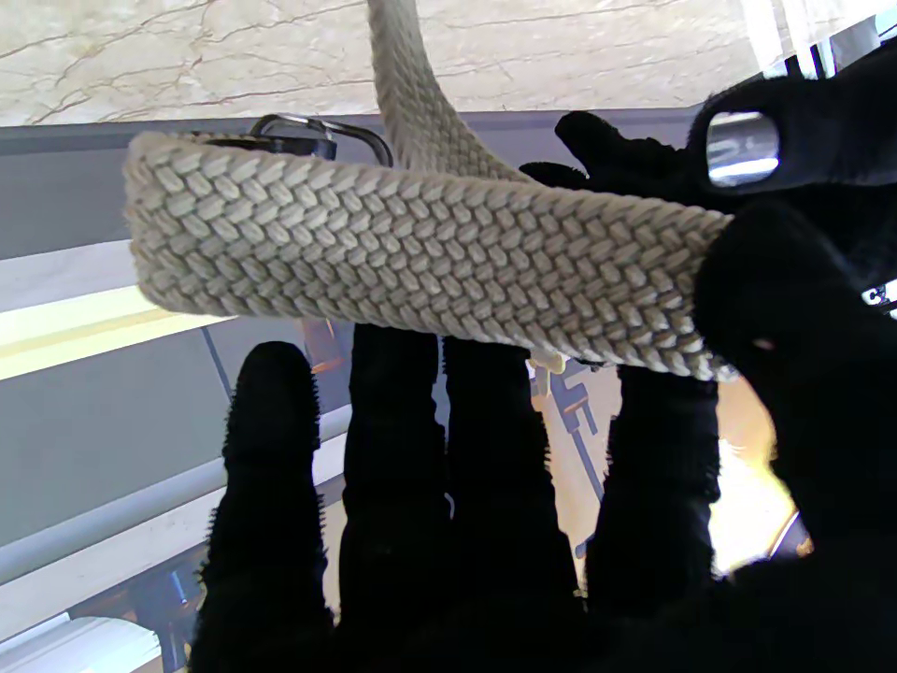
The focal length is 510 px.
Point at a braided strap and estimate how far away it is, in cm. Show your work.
Pixel: (530, 264)
Edges: (416, 330), (436, 174)
Size in pixels = sqrt((436 - 416)^2 + (330 - 174)^2) = 157 px
Actual size: about 3.0 cm
Depth = focal length * actual size / size in pixels = 510 * 3.0 / 157 = 9.7 cm
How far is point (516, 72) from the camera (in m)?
0.495
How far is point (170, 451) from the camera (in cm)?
31.8
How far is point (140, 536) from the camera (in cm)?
29.8
